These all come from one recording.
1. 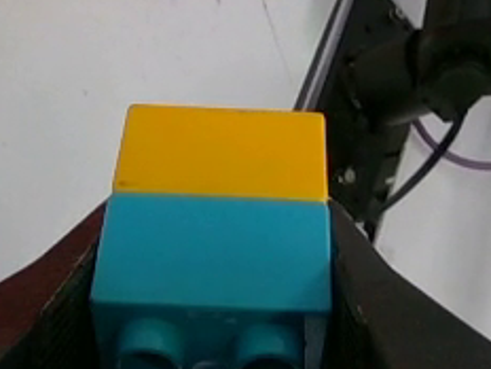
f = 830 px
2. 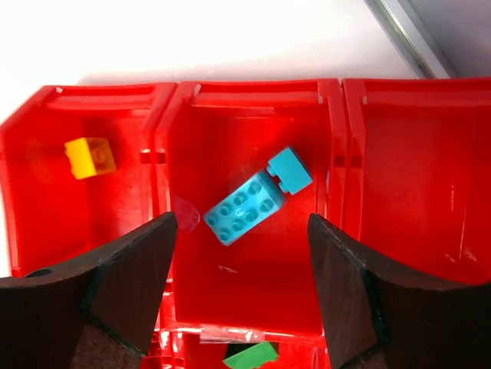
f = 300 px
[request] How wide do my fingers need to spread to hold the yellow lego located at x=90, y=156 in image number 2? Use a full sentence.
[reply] The width of the yellow lego located at x=90, y=156 in image number 2 is 34 millimetres.
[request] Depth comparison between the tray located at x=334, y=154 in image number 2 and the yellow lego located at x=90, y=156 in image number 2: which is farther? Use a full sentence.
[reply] Ranking the tray located at x=334, y=154 in image number 2 and the yellow lego located at x=90, y=156 in image number 2 by depth, the farther comes out as the yellow lego.
